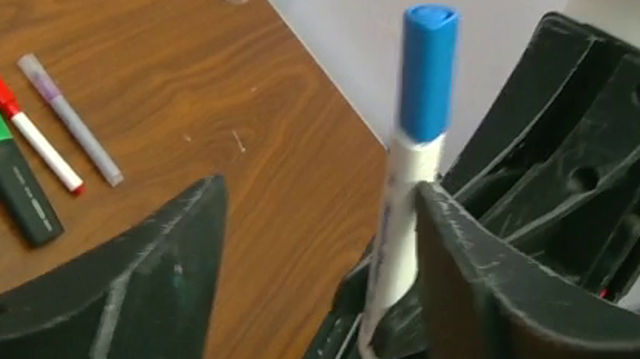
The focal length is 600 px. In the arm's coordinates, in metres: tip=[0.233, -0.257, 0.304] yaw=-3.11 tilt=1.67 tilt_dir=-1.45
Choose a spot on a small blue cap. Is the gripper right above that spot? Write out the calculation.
Small blue cap: at (427, 26)
Going straight down, the gripper lands: below the picture
Error right in the picture ≈ -0.013 m
Error up in the picture ≈ 0.007 m
Picture right, in the arm's axes = (cos(yaw), sin(yaw)) = (cos(-3.11), sin(-3.11)) = (-1.000, -0.032)
Picture up, in the arm's axes = (-sin(yaw), cos(yaw)) = (0.032, -1.000)
Move = error right × picture right + error up × picture up = -0.013 × (-1.000, -0.032) + 0.007 × (0.032, -1.000) = (0.013, -0.007) m
Goal = tip + move = (0.233, -0.257) + (0.013, -0.007) = (0.246, -0.264) m
Distance to move = √(0.013² + (-0.007)²) = 0.015 m
Lined up (within 0.02 m)? 0.015 < 0.02, so yes
